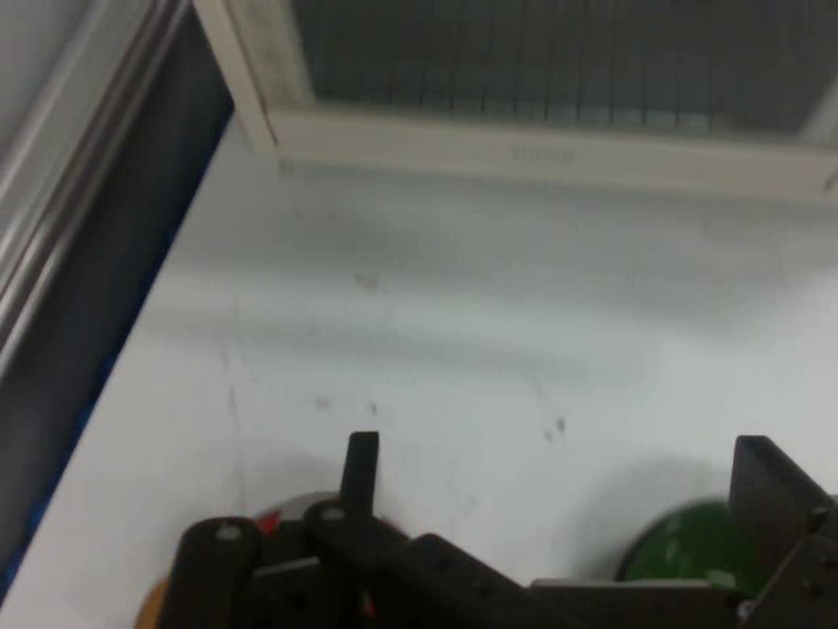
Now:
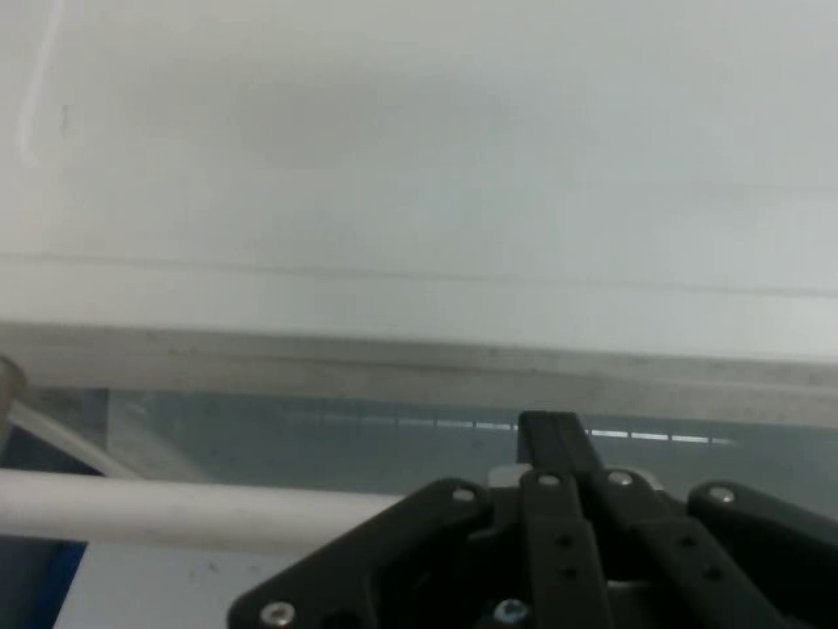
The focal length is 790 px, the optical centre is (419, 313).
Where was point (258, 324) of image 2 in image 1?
out of view
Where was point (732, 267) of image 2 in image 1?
out of view
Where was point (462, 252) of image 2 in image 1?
out of view
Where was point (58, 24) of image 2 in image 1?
out of view
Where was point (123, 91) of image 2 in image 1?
out of view
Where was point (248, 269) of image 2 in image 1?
out of view
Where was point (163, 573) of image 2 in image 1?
[259, 206]
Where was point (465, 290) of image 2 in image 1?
out of view
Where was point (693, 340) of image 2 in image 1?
out of view
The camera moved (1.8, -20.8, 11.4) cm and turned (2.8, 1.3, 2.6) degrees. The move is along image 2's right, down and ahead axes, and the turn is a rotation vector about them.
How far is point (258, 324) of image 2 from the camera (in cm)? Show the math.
Same point in image 1: out of view, so can't triangulate
Depth by eye ≈ 22.6 cm
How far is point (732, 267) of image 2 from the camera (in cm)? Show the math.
Same point in image 1: out of view, so can't triangulate
Depth by eye ≈ 22.7 cm
